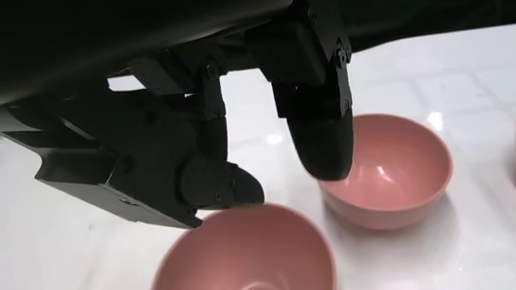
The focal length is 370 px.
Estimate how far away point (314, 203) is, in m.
0.350
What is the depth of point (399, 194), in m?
0.342
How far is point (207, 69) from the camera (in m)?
0.141
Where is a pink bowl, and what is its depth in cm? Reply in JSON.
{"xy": [257, 263], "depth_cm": 28.4}
